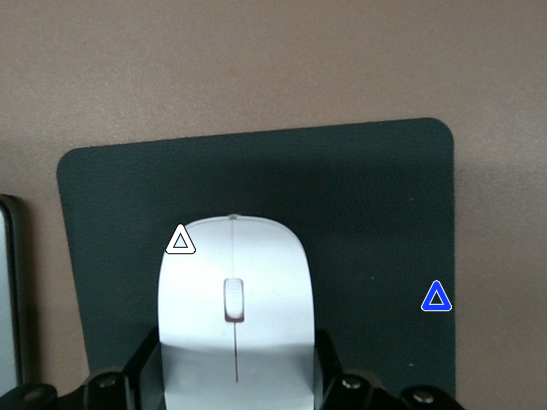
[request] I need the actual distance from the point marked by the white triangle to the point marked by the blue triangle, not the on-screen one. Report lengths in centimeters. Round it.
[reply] 11
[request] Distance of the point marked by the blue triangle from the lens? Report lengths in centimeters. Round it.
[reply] 16
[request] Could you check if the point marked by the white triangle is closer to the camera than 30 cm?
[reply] yes
